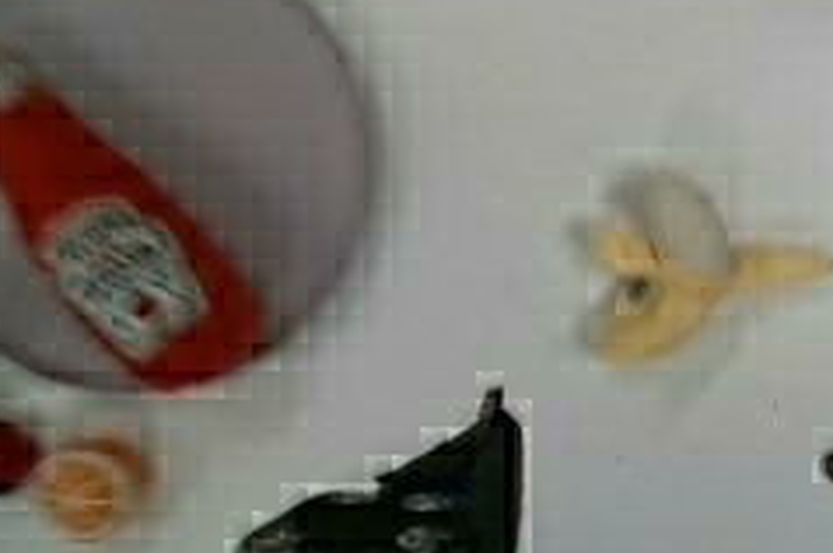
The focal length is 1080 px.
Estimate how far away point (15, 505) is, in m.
0.550
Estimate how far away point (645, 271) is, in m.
0.552
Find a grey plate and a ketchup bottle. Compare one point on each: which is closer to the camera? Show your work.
Grey plate: at (162, 29), depth ≈ 54.9 cm
Ketchup bottle: at (131, 264), depth ≈ 49.3 cm
Comparison: 49.3 < 54.9
Closer: ketchup bottle
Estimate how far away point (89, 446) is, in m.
0.538
